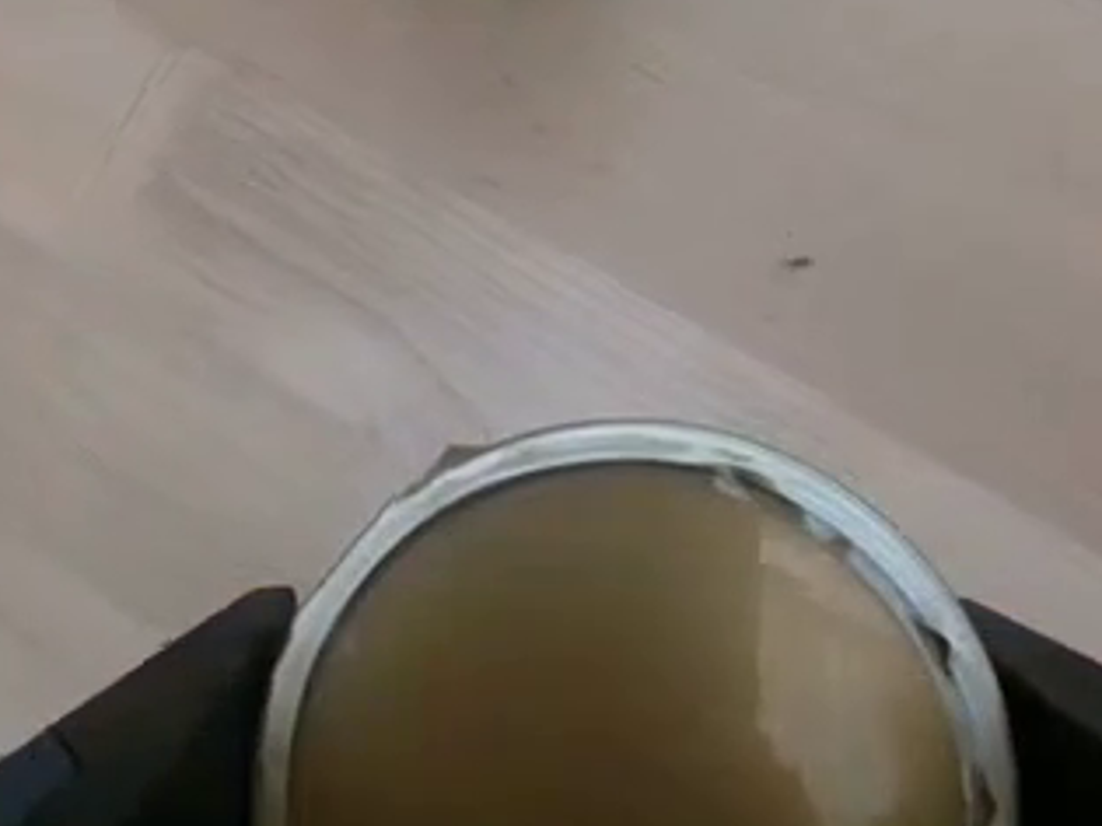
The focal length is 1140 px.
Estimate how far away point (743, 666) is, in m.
0.082
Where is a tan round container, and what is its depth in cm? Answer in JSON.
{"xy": [634, 764], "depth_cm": 8.1}
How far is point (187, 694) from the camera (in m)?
0.081
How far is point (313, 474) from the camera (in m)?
0.203
